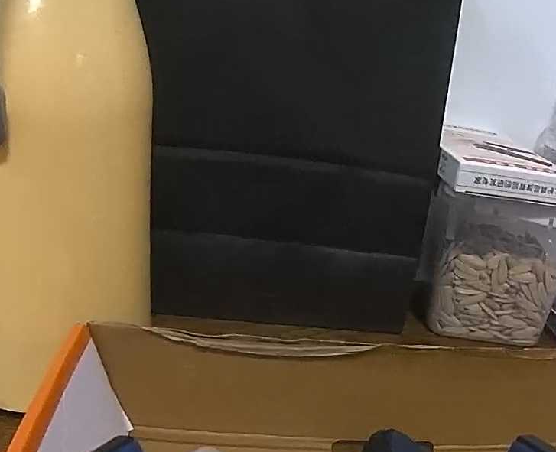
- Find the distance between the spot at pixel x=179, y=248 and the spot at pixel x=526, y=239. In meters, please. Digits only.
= 0.257
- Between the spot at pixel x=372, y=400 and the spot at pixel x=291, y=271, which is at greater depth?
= spot at pixel x=291, y=271
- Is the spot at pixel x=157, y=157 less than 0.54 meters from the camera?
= yes
